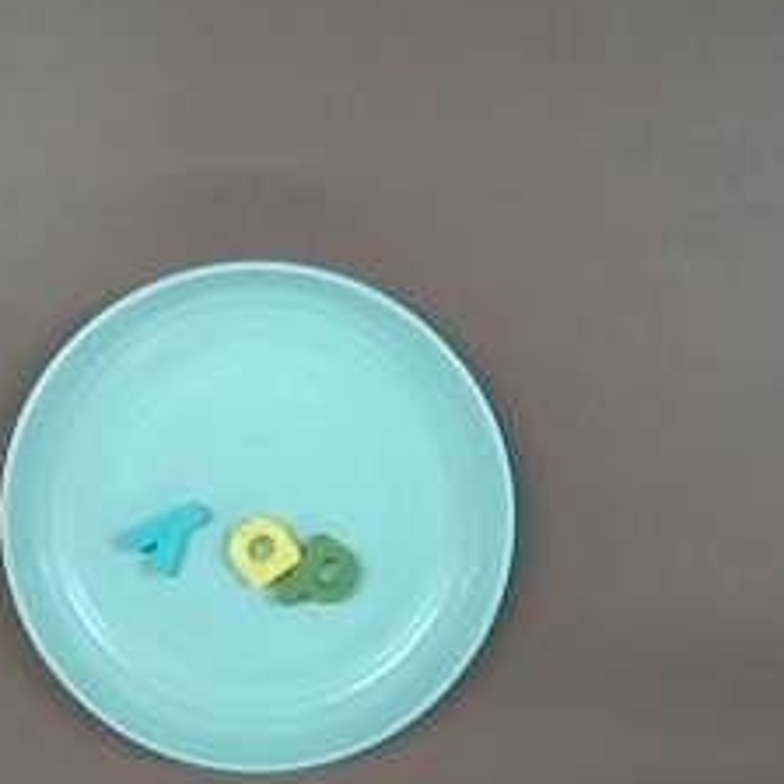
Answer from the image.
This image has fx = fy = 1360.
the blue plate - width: 20cm.
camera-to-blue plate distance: 54cm.
